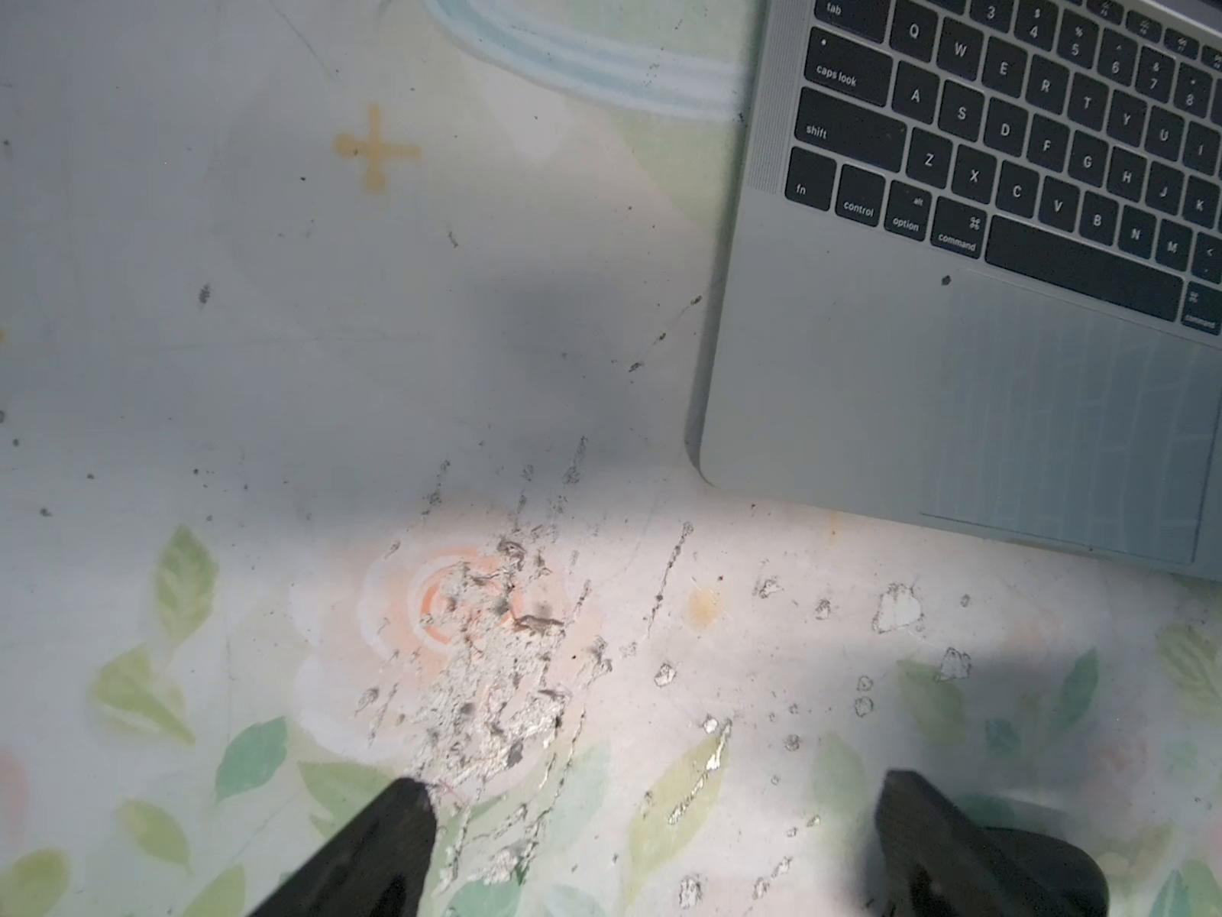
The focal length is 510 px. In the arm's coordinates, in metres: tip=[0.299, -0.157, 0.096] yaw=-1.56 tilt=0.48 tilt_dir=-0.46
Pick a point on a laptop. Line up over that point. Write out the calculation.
Laptop: pixel (1051, 380)
Spot straight below the gripper: (601, 636)
Error right in the picture ≈ 0.174 m
Error up in the picture ≈ 0.085 m
Picture right, in the arm's axes = (cos(yaw), sin(yaw)) = (cos(-1.56), sin(-1.56)) = (0.011, -1.000)
Picture up, in the arm's axes = (-sin(yaw), cos(yaw)) = (1.000, 0.011)
Move = error right × picture right + error up × picture up = 0.174 × (0.011, -1.000) + 0.085 × (1.000, 0.011) = (0.087, -0.173) m
Goal = tip + move = (0.299, -0.157) + (0.087, -0.173) = (0.386, -0.330) m
Distance to move = √(0.087² + (-0.173)²) = 0.194 m
Lined up to begin with (within 0.02 m)? 0.194 ≥ 0.02, so no
